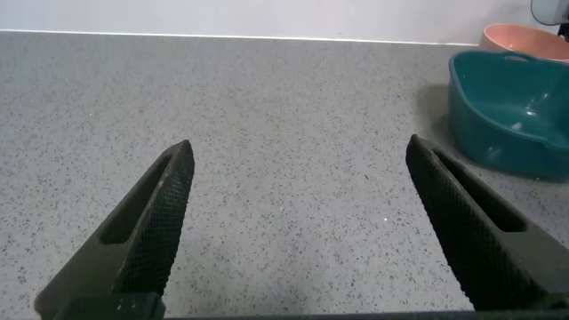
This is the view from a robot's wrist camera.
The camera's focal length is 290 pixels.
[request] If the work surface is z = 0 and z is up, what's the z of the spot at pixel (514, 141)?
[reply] It's 6.1 centimeters up.
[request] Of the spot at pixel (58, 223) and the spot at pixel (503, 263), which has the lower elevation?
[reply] It's the spot at pixel (58, 223).
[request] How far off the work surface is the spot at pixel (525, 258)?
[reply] Its height is 20.1 centimeters.
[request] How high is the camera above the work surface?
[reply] It's 26.3 centimeters up.
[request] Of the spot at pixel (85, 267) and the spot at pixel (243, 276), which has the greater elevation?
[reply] It's the spot at pixel (85, 267).
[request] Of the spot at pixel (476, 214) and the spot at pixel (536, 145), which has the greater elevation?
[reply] The spot at pixel (476, 214) is higher.
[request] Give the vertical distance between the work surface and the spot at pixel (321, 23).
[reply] It's 3.5 centimeters up.
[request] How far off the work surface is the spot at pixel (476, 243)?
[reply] Its height is 19.2 centimeters.
